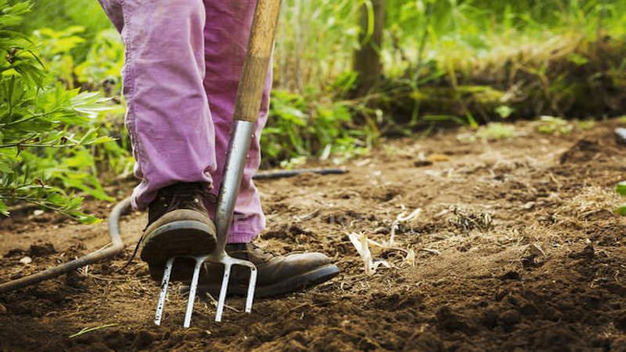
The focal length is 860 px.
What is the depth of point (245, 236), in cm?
167.8
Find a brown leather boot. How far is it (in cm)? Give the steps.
Location: (268, 271)
Edges: (182, 289), (337, 268)
Apparent span = sqrt((337 - 182)^2 + (289 - 268)^2) = 156 px
Actual span ≈ 29.6 cm
Depth = focal length * actual span / apparent span = 860 * 29.6 / 156 = 163.2 cm
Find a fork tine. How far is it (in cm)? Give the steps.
Location: (192, 293)
Edges: (185, 327), (199, 259)
Apparent span = sqrt((199 - 185)^2 + (327 - 259)^2) = 69 px
Actual span ≈ 12.0 cm
Depth = focal length * actual span / apparent span = 860 * 12.0 / 69 = 149.6 cm
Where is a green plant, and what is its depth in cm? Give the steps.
Location: (554, 125)
Edges: (537, 123), (573, 127)
Apparent span = sqrt((573 - 537)^2 + (127 - 123)^2) = 36 px
Actual span ≈ 13.3 cm
Depth = focal length * actual span / apparent span = 860 * 13.3 / 36 = 317.7 cm
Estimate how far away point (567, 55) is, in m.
3.51
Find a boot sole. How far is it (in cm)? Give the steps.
Location: (274, 287)
Edges: (183, 293), (338, 273)
Apparent span = sqrt((338 - 183)^2 + (293 - 273)^2) = 156 px
Actual span ≈ 29.4 cm
Depth = focal length * actual span / apparent span = 860 * 29.4 / 156 = 162.1 cm
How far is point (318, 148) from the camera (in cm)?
312.5
